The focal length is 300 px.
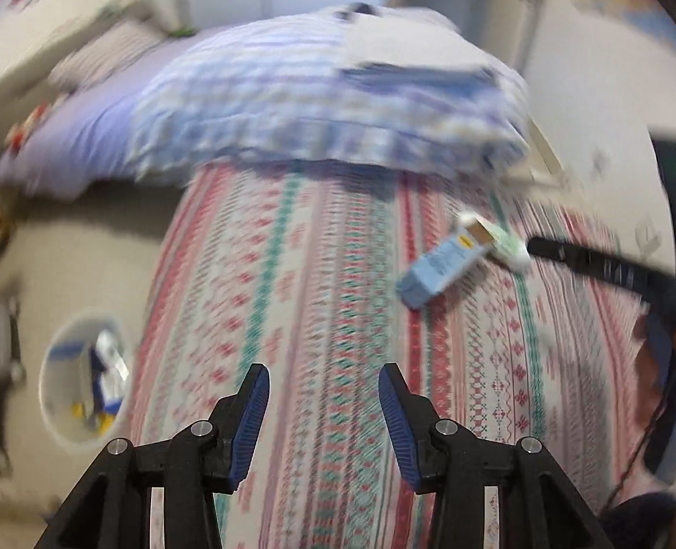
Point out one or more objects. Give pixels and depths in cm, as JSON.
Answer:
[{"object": "woven patterned rug", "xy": [325, 270], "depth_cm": 32.8}]

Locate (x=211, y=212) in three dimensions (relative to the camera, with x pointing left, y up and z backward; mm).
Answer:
(173, 88, -377)

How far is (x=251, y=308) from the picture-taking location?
29.8 centimetres

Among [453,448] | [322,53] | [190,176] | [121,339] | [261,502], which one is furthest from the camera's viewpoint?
[190,176]

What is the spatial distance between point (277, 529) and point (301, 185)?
41.1 centimetres

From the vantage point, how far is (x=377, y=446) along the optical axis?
22.5 cm

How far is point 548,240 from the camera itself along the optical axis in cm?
19.7

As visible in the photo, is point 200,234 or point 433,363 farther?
point 200,234

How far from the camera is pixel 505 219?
1.286 feet

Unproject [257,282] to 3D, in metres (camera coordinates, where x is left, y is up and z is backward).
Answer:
(0.088, -0.009, -0.316)

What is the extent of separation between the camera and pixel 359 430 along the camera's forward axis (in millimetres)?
234

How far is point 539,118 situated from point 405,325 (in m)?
1.670

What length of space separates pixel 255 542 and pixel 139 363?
0.709 ft

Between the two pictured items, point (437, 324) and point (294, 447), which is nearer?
point (294, 447)

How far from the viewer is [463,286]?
323 mm

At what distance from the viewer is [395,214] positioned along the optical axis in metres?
0.384

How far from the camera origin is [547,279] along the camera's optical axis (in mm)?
335

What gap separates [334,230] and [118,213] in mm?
922
